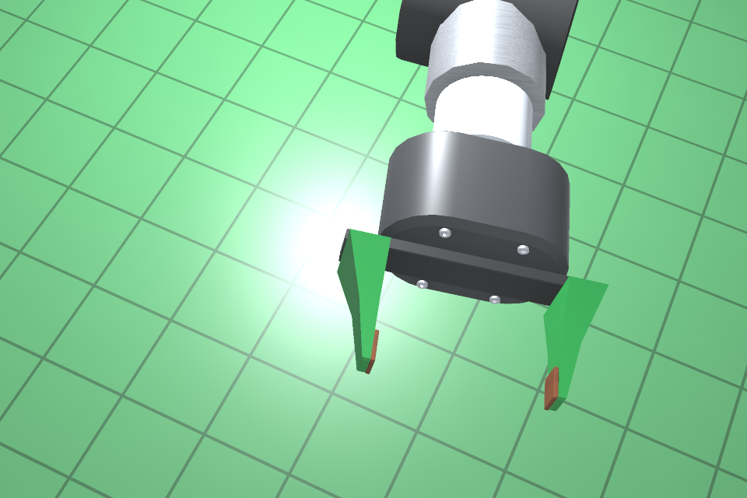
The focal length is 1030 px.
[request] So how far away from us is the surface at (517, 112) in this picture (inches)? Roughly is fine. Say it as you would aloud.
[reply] Nineteen inches
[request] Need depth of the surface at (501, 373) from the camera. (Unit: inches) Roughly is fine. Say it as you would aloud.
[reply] Twenty-two inches
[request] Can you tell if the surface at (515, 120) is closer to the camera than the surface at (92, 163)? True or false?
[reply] True
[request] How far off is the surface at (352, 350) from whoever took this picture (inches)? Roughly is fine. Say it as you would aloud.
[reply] Twenty-two inches
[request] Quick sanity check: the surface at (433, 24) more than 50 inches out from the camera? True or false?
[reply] False
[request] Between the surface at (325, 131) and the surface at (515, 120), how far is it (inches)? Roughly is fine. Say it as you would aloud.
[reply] Eight inches
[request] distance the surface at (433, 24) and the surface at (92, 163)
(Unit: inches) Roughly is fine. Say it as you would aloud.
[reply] Nine inches
